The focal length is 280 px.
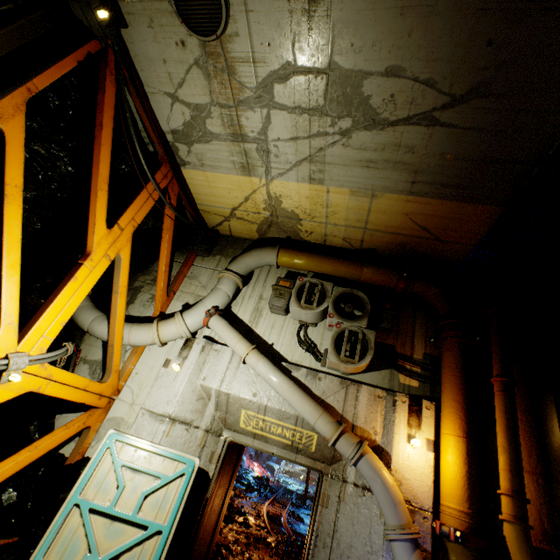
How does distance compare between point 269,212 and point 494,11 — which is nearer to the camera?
point 494,11

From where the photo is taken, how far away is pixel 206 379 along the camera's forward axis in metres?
5.61

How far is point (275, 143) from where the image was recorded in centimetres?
511

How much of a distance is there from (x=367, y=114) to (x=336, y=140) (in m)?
0.64

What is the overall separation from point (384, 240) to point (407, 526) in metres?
4.98

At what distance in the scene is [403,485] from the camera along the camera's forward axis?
4316mm

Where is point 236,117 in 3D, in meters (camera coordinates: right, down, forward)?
(-0.76, -2.85, 4.92)

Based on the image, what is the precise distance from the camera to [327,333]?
6180 millimetres

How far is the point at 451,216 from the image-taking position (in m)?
5.31

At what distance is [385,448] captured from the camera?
466 centimetres

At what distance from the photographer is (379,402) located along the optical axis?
5.08 m

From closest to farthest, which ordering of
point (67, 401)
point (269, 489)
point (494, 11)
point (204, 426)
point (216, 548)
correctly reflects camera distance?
1. point (494, 11)
2. point (204, 426)
3. point (67, 401)
4. point (216, 548)
5. point (269, 489)

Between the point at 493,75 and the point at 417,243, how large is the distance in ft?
10.5

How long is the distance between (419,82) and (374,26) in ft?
2.95

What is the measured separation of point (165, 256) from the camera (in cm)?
646

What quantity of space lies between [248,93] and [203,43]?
2.83 feet

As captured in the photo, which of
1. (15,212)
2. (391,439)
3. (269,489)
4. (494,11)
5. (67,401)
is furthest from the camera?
(269,489)

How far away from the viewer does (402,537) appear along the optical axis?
369 cm

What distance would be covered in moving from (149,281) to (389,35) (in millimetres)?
6956

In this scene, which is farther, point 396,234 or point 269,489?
point 269,489

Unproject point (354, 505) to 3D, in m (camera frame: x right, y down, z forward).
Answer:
(1.20, 3.62, 4.50)

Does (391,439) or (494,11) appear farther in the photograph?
(391,439)

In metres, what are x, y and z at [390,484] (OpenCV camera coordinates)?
(1.62, 2.99, 4.10)
